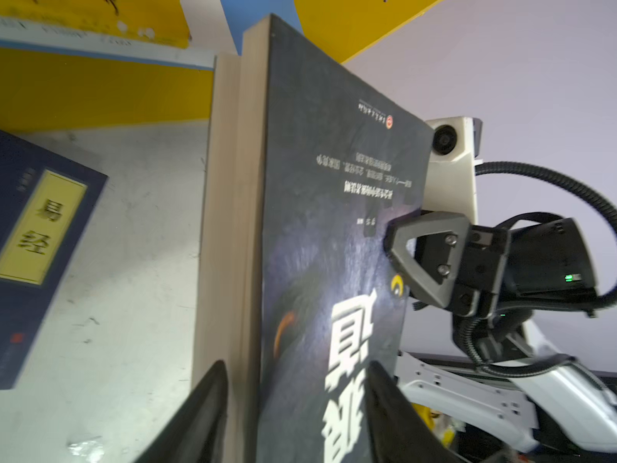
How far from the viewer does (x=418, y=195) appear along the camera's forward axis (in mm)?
188

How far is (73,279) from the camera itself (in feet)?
0.825

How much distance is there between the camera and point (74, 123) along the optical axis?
0.863ft

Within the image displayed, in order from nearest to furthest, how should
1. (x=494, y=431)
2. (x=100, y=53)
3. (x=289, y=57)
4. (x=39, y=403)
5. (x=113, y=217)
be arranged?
(x=289, y=57), (x=100, y=53), (x=39, y=403), (x=113, y=217), (x=494, y=431)

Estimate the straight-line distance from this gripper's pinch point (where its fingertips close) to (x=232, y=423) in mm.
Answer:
32

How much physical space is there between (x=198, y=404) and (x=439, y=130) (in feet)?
0.767

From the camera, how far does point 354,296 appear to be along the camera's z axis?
146 millimetres

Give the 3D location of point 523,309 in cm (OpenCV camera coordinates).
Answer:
(20.8, 7.0, 26.1)

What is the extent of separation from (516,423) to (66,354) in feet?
1.811

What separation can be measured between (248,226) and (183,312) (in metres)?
0.297

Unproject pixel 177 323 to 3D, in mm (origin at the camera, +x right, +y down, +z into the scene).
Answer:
(-166, 108, 326)

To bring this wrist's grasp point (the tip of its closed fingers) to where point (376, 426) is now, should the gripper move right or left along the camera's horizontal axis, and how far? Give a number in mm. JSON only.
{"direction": "right", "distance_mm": 27}

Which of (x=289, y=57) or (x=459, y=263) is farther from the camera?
(x=459, y=263)

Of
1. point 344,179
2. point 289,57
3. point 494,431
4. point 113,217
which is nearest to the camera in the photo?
point 289,57

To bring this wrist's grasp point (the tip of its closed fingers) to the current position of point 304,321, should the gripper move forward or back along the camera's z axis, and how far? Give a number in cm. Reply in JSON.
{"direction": "forward", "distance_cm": 1.9}

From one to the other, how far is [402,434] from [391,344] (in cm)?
13.1

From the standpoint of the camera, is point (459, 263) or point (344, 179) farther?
point (459, 263)

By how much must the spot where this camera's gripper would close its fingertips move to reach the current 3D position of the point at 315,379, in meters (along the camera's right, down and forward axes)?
(0.007, 0.017, 0.033)

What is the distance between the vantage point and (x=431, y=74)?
0.557m

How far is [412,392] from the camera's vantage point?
1.419 ft

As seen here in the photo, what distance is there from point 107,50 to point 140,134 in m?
0.166

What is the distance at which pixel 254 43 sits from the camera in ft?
0.286

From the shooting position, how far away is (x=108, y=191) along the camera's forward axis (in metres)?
0.288

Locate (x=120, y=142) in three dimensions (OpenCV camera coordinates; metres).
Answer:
(-0.227, -0.100, 0.305)

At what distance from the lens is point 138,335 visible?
0.289 metres

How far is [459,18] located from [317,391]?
65.2 centimetres

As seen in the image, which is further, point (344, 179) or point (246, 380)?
point (344, 179)
